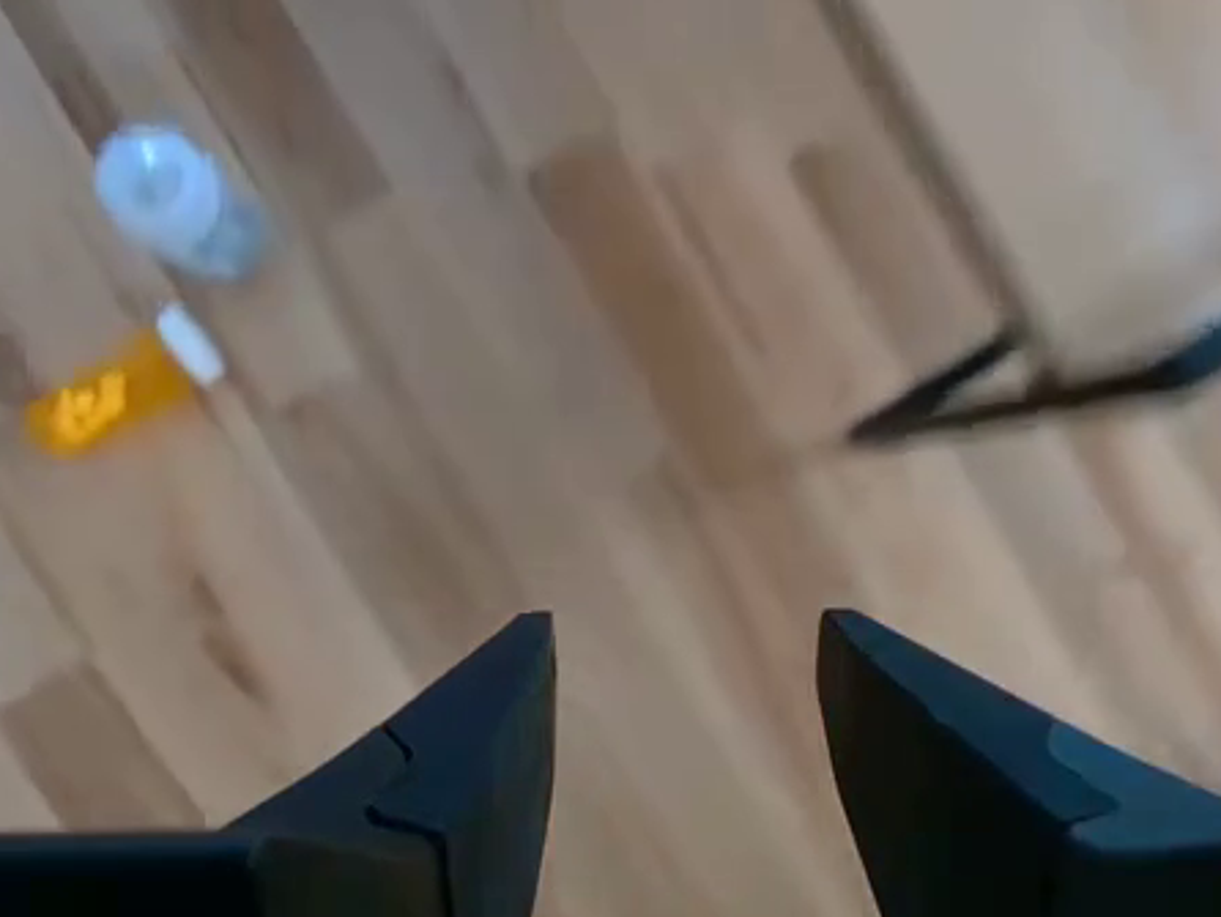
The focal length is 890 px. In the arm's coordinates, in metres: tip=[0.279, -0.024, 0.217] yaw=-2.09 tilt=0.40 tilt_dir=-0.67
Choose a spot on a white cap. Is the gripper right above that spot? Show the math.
White cap: at (195, 351)
Spot straight below the gripper: (610, 563)
Offset right in the image: about -0.145 m
Offset up in the image: about 0.074 m
Image right, in the arm's axes = (cos(yaw), sin(yaw)) = (cos(-2.09), sin(-2.09)) = (-0.496, -0.868)
Image up, in the arm's axes = (-sin(yaw), cos(yaw)) = (0.868, -0.496)
Move = offset right * image right + offset up * image up = -0.145 * (-0.496, -0.868) + 0.074 * (0.868, -0.496) = (0.136, 0.089) m
Goal = tip + move = (0.279, -0.024) + (0.136, 0.089) = (0.415, 0.065) m
Distance to move = sqrt(0.136^2 + 0.089^2) = 0.163 m
Lined up (within 0.02 m)? 0.163 >= 0.02, so no
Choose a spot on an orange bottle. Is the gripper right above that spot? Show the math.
Orange bottle: at (146, 381)
Spot straight below the gripper: (610, 563)
Offset right in the image: about -0.168 m
Offset up in the image: about 0.065 m
Image right, in the arm's axes = (cos(yaw), sin(yaw)) = (cos(-2.09), sin(-2.09)) = (-0.496, -0.868)
Image up, in the arm's axes = (-sin(yaw), cos(yaw)) = (0.868, -0.496)
Move = offset right * image right + offset up * image up = -0.168 * (-0.496, -0.868) + 0.065 * (0.868, -0.496) = (0.140, 0.114) m
Goal = tip + move = (0.279, -0.024) + (0.140, 0.114) = (0.419, 0.090) m
Distance to move = sqrt(0.140^2 + 0.114^2) = 0.181 m
Lined up (within 0.02 m)? 0.181 >= 0.02, so no
